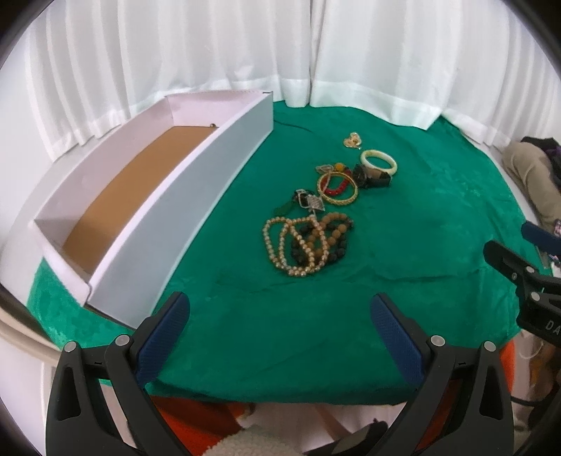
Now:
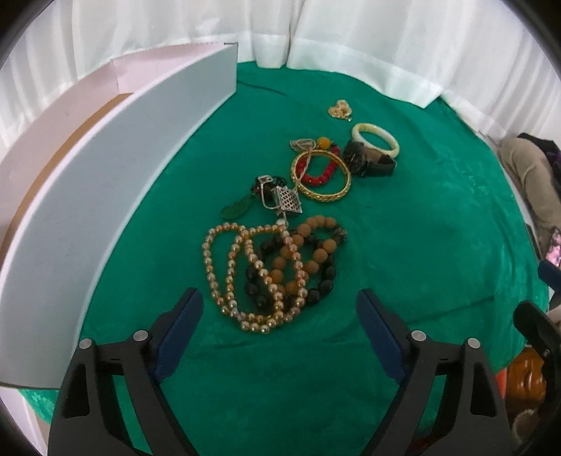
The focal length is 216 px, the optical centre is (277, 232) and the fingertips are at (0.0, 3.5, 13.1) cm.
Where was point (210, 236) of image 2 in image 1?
[267, 224]
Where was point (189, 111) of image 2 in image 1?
[244, 146]
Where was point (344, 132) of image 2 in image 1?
[354, 157]
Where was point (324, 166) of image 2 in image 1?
[339, 183]
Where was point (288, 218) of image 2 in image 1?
[316, 213]
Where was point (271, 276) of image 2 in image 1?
[307, 244]
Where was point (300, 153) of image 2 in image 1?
[323, 174]
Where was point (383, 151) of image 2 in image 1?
[383, 169]
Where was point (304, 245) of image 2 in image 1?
[326, 228]
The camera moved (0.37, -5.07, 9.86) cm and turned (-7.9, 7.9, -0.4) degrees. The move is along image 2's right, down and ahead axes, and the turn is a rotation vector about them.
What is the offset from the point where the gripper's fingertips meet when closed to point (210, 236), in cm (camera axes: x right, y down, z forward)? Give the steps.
Match in image 1: (267, 224)
Lens distortion: small
Corrected for the turn = (267, 224) rotated by (7.9, -7.9, 0.4) degrees = (237, 193)
Disparity in y = 193 - 236 = -43 px
Pixels from centre = 193 - 232 = -39 px
Depth = (focal length * move down - pixels from centre * move ahead) / disparity = (216 * (-5.07) - (-39) * 9.86) / (-43) = (-1095.12 - (-384.54)) / (-43) = -710.58 / (-43) = 16.5 cm
Right of the camera ≈ -5.4 cm
Down from the camera ≈ 0.3 cm
From the fingertips = (right, down, depth) - fingertips = (-5.4, 0.3, 16.5) - (0.0, 3.5, 13.1) = (-5.4, -3.2, 3.4) cm
Between the fingers? no
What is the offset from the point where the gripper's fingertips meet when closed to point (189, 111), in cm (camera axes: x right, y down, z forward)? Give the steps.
Match in image 1: (244, 146)
Lens distortion: too large to triangulate
Depth by eye ≈ 20.9 cm
Right of the camera ≈ -10.3 cm
Down from the camera ≈ -14.2 cm
From the fingertips = (right, down, depth) - fingertips = (-10.3, -14.2, 20.9) - (0.0, 3.5, 13.1) = (-10.3, -17.7, 7.8) cm
Between the fingers? no
